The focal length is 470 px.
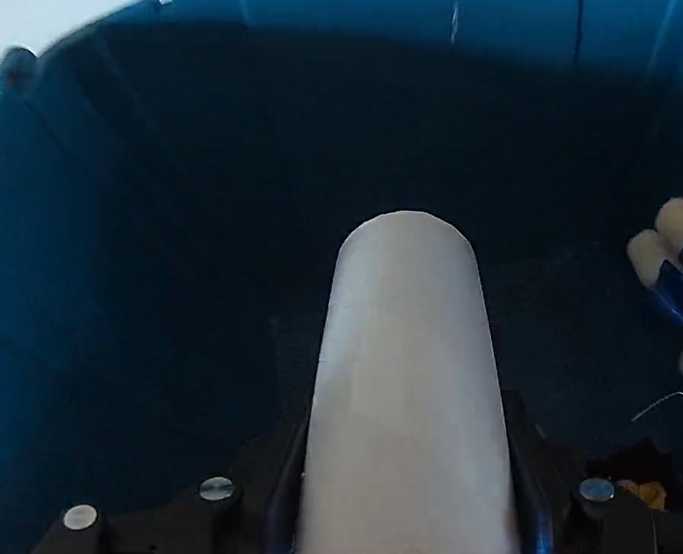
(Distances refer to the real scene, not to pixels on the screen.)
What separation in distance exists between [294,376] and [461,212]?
0.18m

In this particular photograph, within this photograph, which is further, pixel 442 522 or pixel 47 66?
pixel 47 66

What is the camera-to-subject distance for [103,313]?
0.717 ft

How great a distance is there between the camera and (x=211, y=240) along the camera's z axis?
30.9cm

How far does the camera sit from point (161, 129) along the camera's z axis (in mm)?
234

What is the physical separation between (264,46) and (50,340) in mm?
165

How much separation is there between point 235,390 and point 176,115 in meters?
0.18

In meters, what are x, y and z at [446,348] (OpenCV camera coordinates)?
(0.024, 0.017, 0.105)

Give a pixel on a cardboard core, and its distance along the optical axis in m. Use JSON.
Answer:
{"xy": [408, 413], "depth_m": 0.092}

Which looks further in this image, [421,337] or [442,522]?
[421,337]

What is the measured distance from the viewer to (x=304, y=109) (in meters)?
0.23

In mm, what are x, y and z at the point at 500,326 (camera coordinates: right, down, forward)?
(126, 40, 359)

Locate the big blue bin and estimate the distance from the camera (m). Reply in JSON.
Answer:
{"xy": [174, 131], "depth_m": 0.237}

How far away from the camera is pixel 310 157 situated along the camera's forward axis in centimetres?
26.4

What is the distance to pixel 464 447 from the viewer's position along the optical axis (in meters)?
0.09

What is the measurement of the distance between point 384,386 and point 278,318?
293 mm

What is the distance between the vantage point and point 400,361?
10.2 centimetres

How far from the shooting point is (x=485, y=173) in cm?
28.7

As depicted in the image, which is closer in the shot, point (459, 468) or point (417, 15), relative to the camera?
point (459, 468)
